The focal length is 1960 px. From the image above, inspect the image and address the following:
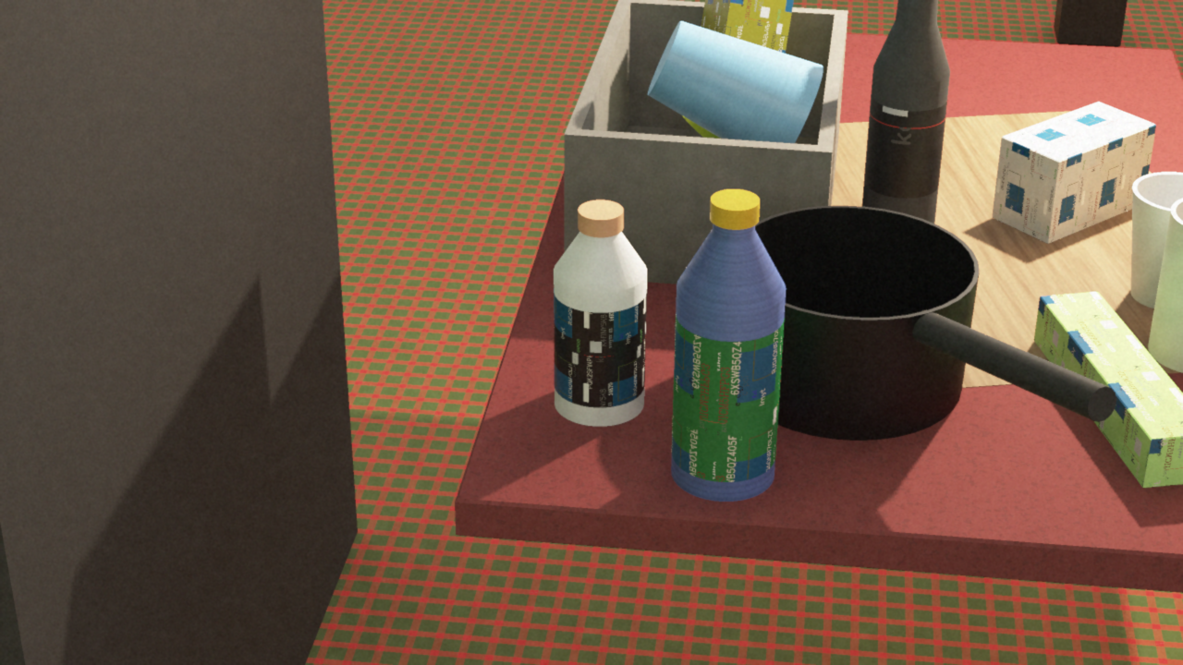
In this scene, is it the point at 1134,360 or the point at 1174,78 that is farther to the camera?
the point at 1174,78

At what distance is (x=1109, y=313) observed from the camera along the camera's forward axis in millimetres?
1403

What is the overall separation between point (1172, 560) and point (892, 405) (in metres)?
0.208

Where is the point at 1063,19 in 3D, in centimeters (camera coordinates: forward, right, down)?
(378.2, 91.0, -60.3)

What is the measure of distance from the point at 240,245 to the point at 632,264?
0.627m

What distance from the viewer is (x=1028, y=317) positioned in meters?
1.476

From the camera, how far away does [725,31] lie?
1.607m

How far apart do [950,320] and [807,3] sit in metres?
2.816

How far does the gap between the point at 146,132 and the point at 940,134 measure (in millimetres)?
625

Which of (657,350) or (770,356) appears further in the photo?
(657,350)

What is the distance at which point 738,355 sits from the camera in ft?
3.968

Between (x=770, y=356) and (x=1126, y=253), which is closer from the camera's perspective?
(x=770, y=356)

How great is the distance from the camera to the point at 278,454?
6.566 feet

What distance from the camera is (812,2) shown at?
4.007m

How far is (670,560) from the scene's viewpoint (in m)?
2.344

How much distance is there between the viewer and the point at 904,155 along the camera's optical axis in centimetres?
154.4

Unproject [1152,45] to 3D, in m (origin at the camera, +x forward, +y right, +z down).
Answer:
(3.807, 1.089, -0.557)

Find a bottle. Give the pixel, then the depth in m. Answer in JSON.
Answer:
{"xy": [600, 321], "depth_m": 1.300}
